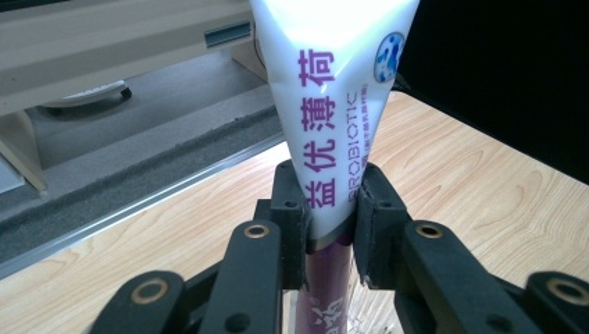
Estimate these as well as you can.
Give me the depth of the point at (110, 248). (in millimeters) Answer: 305 millimeters.
The point at (110, 248) from the point at (236, 113), distance? (in millimeters) Answer: 1294 millimeters.
Which is closer to the camera if you compare the point at (479, 226) and the point at (404, 290)? Answer: The point at (404, 290).
Out of the point at (475, 137) and the point at (236, 113), which is closer in? Answer: The point at (475, 137).
How far is the point at (163, 81) from where the picture was taken? (in millimeters) Answer: 1792 millimeters.
Depth of the point at (160, 132) from the viewer? (in millimeters) Answer: 1436 millimeters.
distance from the point at (479, 226) to the point at (160, 132)? (in millimeters) Answer: 1416 millimeters.
